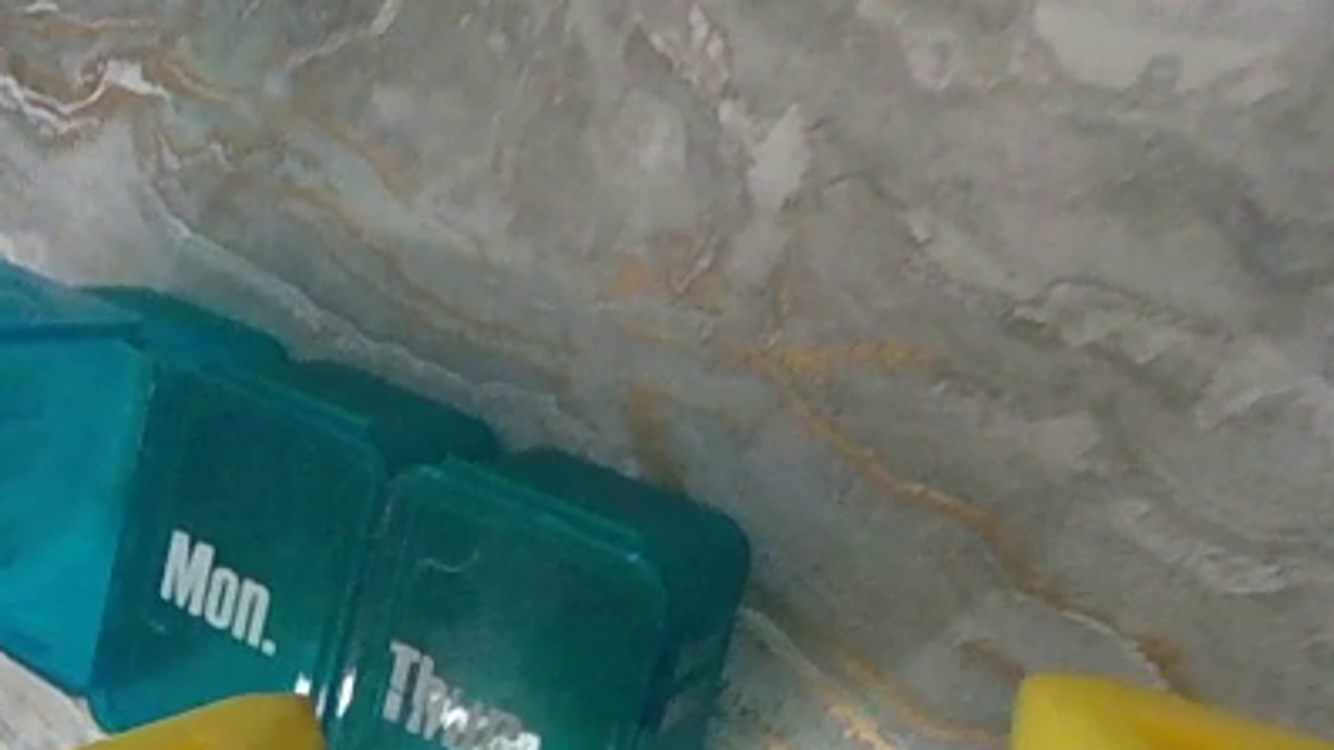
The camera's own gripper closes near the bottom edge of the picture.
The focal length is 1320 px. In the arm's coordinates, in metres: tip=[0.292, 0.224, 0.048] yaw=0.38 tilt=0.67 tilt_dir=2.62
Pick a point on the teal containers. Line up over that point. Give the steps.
Teal containers: pixel (381, 607)
Spot straight below the gripper: (819, 648)
Offset right in the image ≈ -0.033 m
Offset up in the image ≈ 0.006 m
Image right, in the arm's axes = (cos(yaw), sin(yaw)) = (cos(0.38), sin(0.38)) = (0.929, 0.371)
Image up, in the arm's axes = (-sin(yaw), cos(yaw)) = (-0.371, 0.929)
Move = offset right * image right + offset up * image up = -0.033 * (0.929, 0.371) + 0.006 * (-0.371, 0.929) = (-0.033, -0.007) m
New position = tip + move = (0.292, 0.224) + (-0.033, -0.007) = (0.259, 0.217) m
Length of the move = sqrt((-0.033)^2 + (-0.007)^2) = 0.034 m
Already lined up (within 0.02 m)? 0.034 >= 0.02, so no
